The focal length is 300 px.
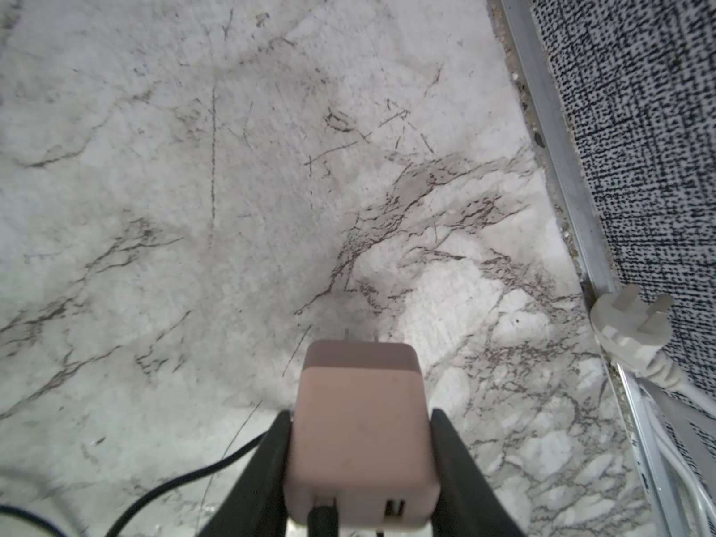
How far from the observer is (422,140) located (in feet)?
0.46

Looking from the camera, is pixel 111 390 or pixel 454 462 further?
pixel 111 390

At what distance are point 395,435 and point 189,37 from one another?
151 mm

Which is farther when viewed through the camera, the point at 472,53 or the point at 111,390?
the point at 472,53

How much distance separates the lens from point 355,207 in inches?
5.29

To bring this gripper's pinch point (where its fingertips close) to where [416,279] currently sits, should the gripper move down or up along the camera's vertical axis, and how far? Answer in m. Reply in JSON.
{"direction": "up", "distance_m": 0.044}

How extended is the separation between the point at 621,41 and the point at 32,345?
12.60 inches

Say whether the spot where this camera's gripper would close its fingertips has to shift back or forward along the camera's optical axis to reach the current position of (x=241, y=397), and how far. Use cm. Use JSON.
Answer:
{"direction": "forward", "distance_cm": 3.5}

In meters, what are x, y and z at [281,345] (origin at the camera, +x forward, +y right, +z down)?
(0.133, -0.034, 0.031)

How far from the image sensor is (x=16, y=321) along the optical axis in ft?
0.36

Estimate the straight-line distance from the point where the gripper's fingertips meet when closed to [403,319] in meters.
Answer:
0.06

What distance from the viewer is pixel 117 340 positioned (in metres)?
0.12

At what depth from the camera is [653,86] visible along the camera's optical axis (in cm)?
16.9

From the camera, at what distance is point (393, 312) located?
0.14m

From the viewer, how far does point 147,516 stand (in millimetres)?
126

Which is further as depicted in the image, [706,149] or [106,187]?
[706,149]

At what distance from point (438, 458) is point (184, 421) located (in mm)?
106

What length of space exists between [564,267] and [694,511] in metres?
0.17

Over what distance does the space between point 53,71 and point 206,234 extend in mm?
72

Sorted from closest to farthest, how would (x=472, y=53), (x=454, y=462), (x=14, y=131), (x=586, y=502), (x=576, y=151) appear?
(x=454, y=462)
(x=14, y=131)
(x=472, y=53)
(x=586, y=502)
(x=576, y=151)

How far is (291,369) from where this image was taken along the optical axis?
0.14 metres

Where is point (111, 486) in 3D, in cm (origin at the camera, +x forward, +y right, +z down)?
(12.3, -9.8, 8.1)

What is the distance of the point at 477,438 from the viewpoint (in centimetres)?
15.6

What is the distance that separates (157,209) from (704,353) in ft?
1.07

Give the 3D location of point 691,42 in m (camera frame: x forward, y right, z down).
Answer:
(0.150, 0.171, -0.108)

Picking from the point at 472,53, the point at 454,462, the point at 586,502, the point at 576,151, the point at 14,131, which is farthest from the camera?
the point at 576,151

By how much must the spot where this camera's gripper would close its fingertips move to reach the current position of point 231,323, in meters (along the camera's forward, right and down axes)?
(0.030, -0.055, -0.027)
